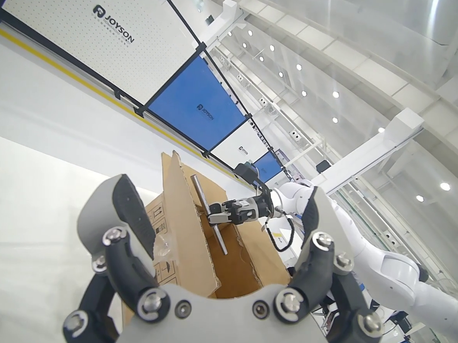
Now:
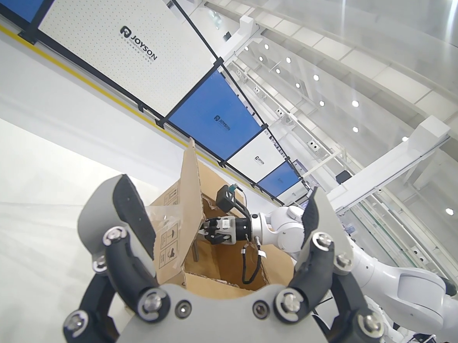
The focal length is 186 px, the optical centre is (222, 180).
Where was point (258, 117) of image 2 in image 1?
[241, 106]
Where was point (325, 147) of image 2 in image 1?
[306, 137]
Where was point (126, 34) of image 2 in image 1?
[100, 14]
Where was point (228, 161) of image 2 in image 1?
[212, 151]
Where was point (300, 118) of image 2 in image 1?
[282, 108]
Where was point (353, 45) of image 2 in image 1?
[336, 35]
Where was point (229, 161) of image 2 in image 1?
[212, 152]
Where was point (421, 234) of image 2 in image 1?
[393, 220]
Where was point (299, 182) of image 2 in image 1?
[282, 172]
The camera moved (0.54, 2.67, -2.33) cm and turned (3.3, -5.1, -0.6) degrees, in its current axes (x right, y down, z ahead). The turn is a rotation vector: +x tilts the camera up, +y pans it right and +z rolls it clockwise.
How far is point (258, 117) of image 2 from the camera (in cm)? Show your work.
Match in image 1: (241, 106)
Lens distortion: small
Without the rotation = (241, 106) rotated by (-3.3, 5.1, 0.6) degrees = (258, 118)
Shift in y = 118 - 117 = 1 px, too small to triangulate
Estimated depth: about 309.3 cm
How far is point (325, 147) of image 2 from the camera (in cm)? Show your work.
Match in image 1: (306, 137)
Lens distortion: small
Without the rotation = (306, 137) rotated by (-3.3, 5.1, 0.6) degrees = (326, 147)
Shift in x = 326 - 325 = 1 px, too small to triangulate
Estimated depth: about 809.2 cm
